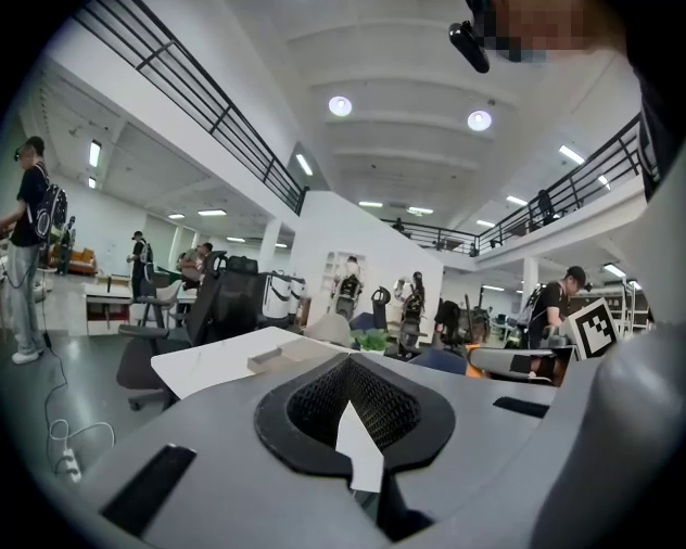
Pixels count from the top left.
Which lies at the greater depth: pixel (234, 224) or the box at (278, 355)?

pixel (234, 224)

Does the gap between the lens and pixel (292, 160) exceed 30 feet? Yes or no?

no

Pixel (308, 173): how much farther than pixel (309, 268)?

4.4 feet

